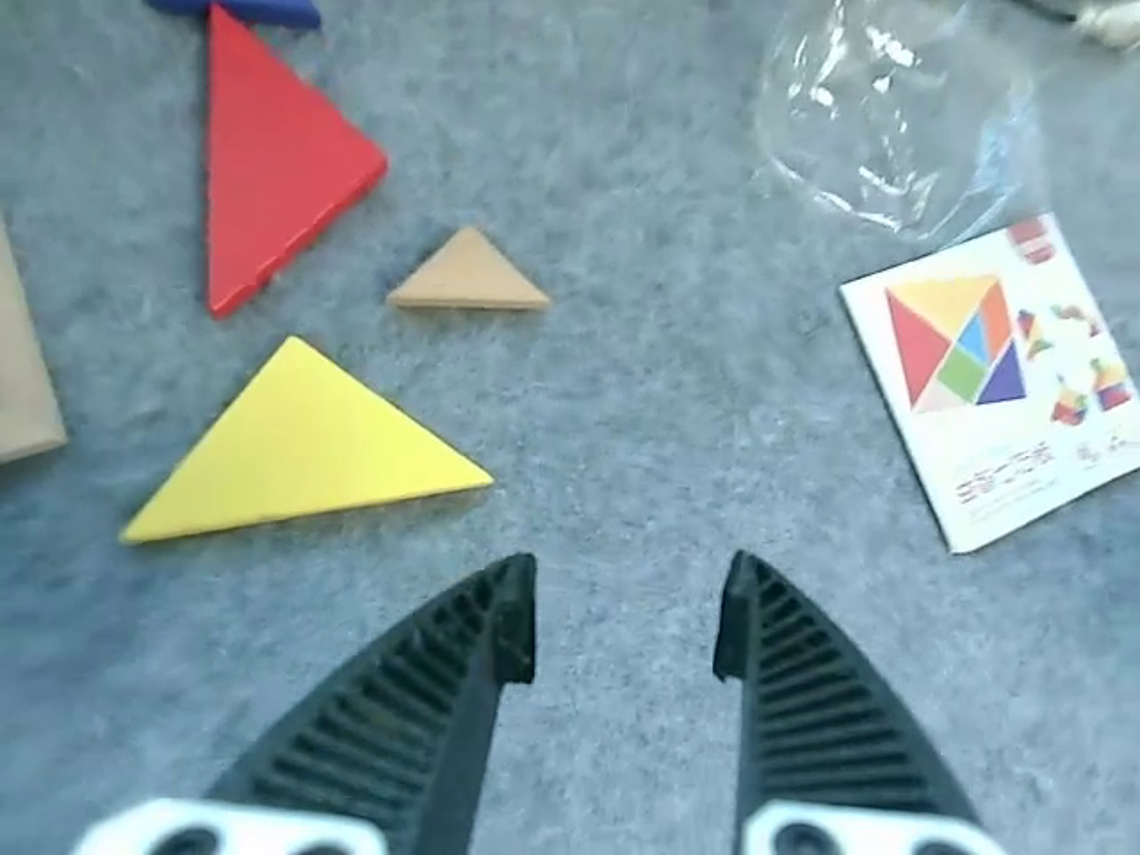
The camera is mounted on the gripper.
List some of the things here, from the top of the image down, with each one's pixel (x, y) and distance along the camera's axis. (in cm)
clear plastic bag: [900, 116]; 30.6 cm
red triangle block: [284, 162]; 23.4 cm
yellow triangle block: [467, 271]; 24.3 cm
tangram instruction booklet: [1010, 396]; 29.3 cm
wooden board: [31, 423]; 20.8 cm
yellow triangle block: [303, 435]; 22.2 cm

